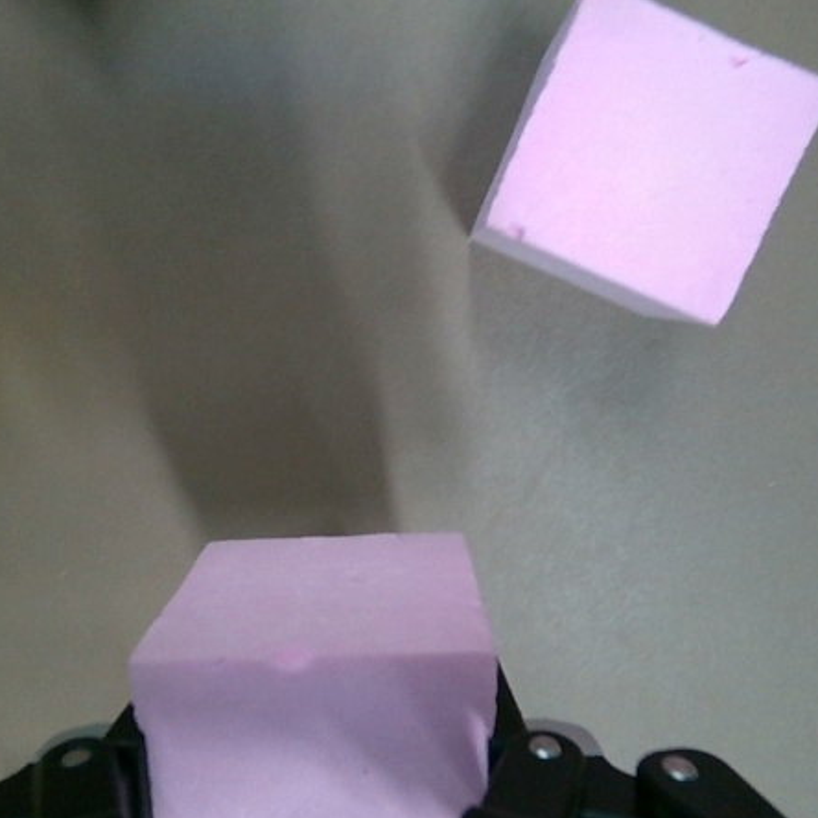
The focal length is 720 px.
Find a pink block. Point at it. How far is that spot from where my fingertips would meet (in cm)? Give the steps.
Where the fingertips would meet: at (331, 675), depth ≈ 16.4 cm
Pink block: at (662, 135), depth ≈ 16.5 cm
Forward = object depth − fingertip depth = 16.5 − 16.4 = 0.1 cm
Right of the fingertips ≈ 7.7 cm
Down from the fingertips ≈ -12.5 cm
Total distance = √(forward² + right² + down²) = √(0.1² + 7.7² + (-12.5)²) = 14.7 cm
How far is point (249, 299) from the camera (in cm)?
23.4
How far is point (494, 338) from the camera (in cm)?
23.3
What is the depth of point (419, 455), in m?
0.241
